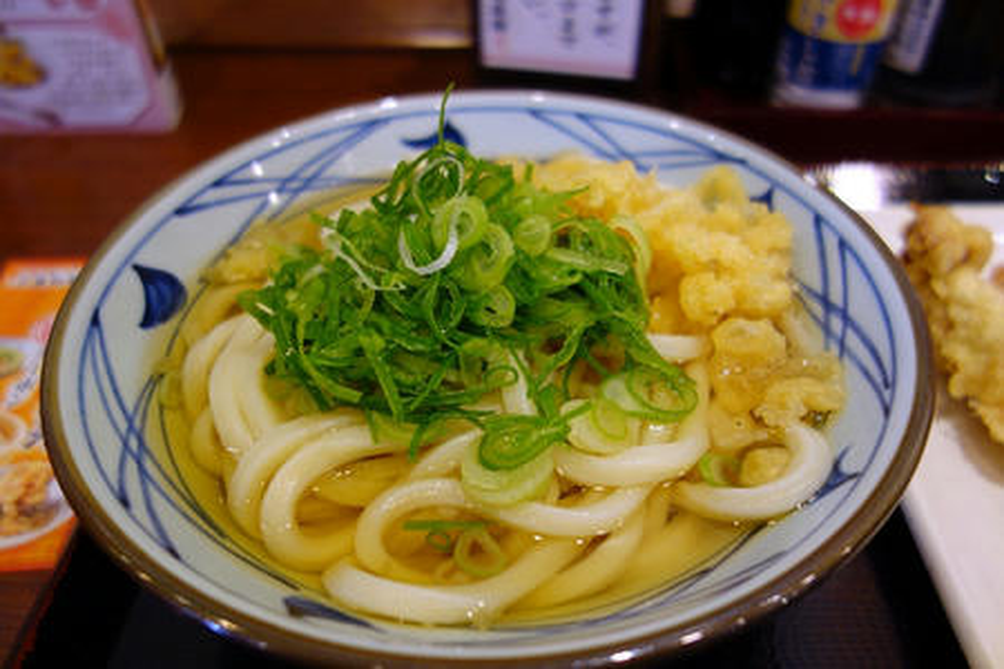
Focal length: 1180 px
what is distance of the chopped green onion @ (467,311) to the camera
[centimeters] roughly 25.7 centimeters
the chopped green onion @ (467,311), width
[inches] roughly 3.9 inches
